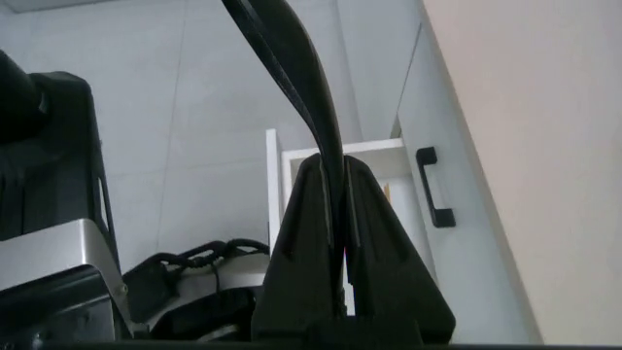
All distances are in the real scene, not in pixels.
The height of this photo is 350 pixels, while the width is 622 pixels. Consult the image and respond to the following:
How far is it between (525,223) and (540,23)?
21.0cm

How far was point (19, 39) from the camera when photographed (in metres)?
1.66

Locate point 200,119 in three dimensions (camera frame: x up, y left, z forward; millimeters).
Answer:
(221, 435, 1283)

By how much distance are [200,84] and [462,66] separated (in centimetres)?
125.3

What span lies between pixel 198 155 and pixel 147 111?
349mm

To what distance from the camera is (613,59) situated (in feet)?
0.94

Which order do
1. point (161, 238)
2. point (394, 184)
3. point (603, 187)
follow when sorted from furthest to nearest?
point (161, 238), point (394, 184), point (603, 187)

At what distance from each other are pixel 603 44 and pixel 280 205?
1.385 ft

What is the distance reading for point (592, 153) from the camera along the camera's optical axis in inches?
9.78

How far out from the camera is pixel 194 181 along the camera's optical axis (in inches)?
46.62

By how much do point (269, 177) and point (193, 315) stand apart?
0.49 metres

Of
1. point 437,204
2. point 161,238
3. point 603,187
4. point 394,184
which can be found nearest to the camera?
point 603,187

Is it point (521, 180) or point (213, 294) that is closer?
point (521, 180)

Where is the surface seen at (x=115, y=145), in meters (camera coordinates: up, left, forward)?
(0.118, 0.800, 1.311)

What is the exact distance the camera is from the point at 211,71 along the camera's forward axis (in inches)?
53.77

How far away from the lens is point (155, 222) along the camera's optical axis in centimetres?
114.8

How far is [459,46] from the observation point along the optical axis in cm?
29.8

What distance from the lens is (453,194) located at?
1.115 feet

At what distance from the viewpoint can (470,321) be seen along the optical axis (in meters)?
0.33

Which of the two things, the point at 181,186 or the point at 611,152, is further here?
the point at 181,186

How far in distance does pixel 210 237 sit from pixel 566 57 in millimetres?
1039

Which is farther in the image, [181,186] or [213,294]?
[181,186]

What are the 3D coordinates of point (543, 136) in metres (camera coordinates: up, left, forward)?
(0.030, -0.191, 0.255)
